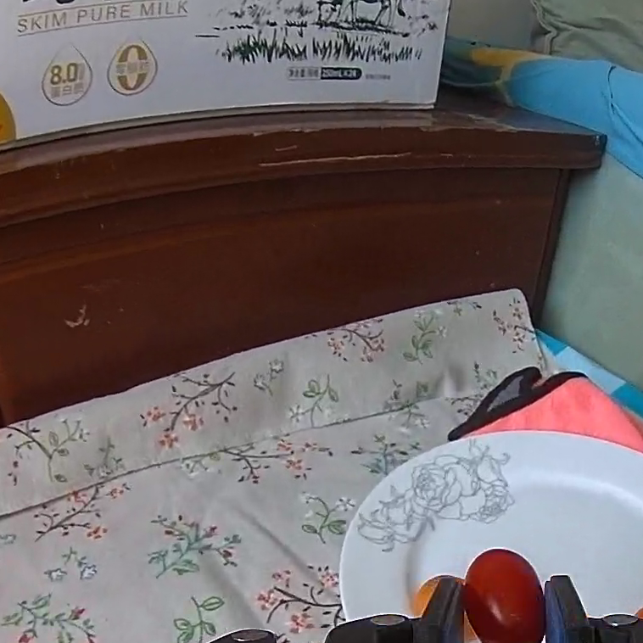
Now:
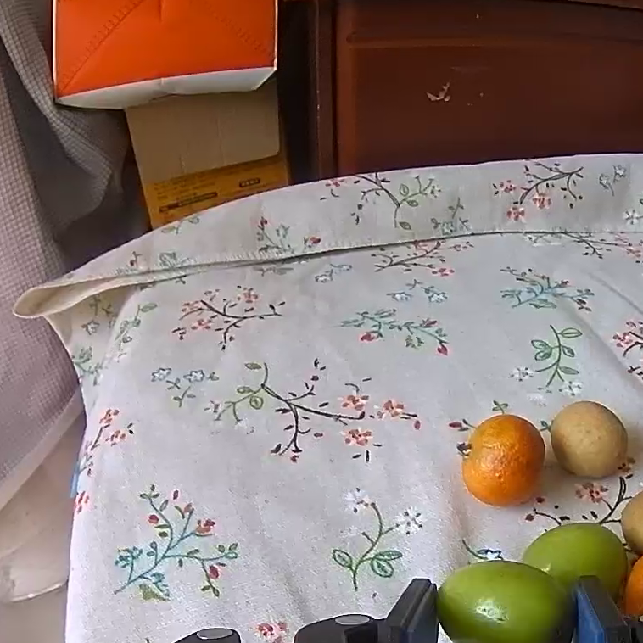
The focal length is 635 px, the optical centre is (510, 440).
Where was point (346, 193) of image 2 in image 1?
[1, 451]
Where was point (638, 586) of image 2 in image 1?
out of view
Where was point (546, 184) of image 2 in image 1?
[196, 402]
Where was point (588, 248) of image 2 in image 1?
[245, 470]
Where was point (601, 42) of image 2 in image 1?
[241, 223]
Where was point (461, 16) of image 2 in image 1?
[85, 229]
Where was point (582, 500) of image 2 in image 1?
out of view
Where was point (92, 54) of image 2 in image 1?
out of view
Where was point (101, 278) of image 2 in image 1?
out of view
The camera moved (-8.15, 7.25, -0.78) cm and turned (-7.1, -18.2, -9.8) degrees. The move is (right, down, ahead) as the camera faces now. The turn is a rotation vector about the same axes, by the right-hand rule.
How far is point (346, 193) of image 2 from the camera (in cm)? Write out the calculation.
In image 1: (1, 451)
Lens distortion: too large to triangulate
Depth ≈ 34.1 cm
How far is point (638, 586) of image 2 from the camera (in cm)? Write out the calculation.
In image 1: out of view, so can't triangulate
Depth ≈ 17.8 cm
